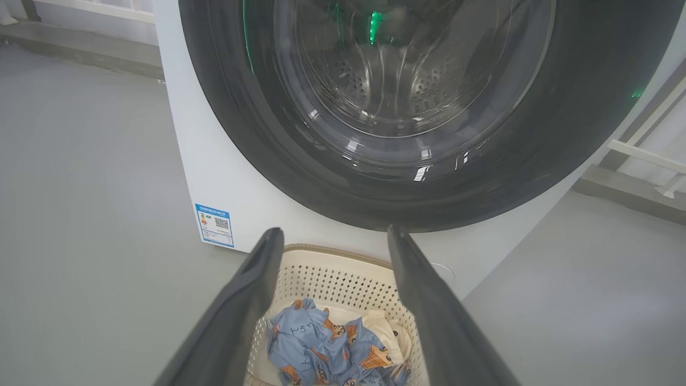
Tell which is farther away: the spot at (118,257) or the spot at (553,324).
spot at (553,324)
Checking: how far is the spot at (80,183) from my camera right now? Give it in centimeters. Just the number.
63.2
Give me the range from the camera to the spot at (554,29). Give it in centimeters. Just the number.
24.7
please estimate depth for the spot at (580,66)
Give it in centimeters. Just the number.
24.8
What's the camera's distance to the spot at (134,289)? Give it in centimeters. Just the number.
47.5
